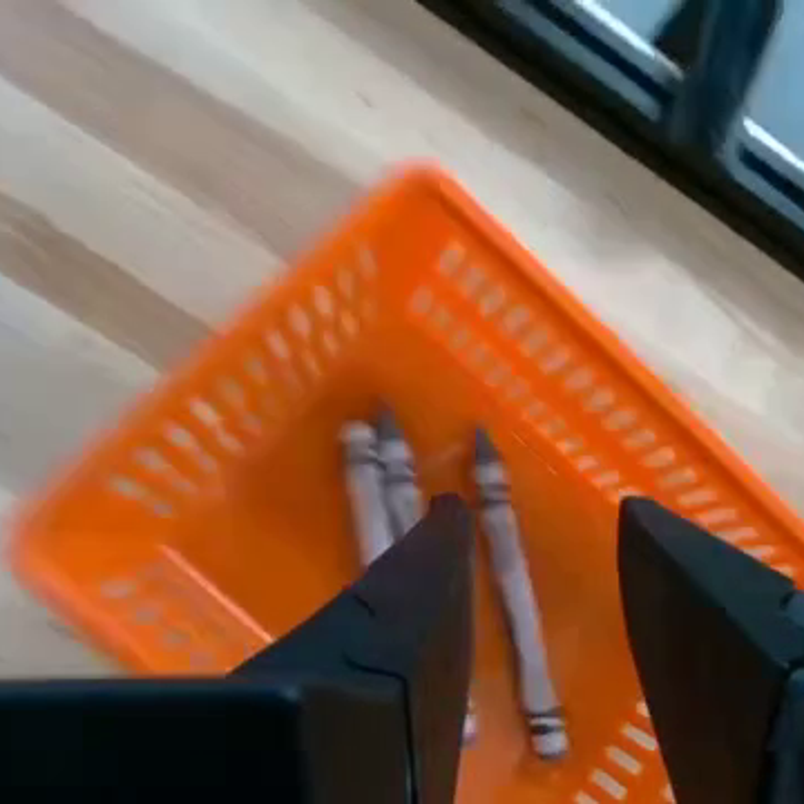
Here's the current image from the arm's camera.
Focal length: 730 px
Input: Estimate the straight-line distance from the gripper tips to the orange tray located at column 186, row 546. Measure in centimetres.
Output: 11.3 cm
Input: In the direction the gripper is pointing, how far off is the grey crayon located at column 499, row 514 in centimetres?
Output: 7.9 cm
Input: How much lateral travel brings the tool tip in line with the grey crayon located at column 499, row 514 in centimetres?
Output: 0.8 cm to the left
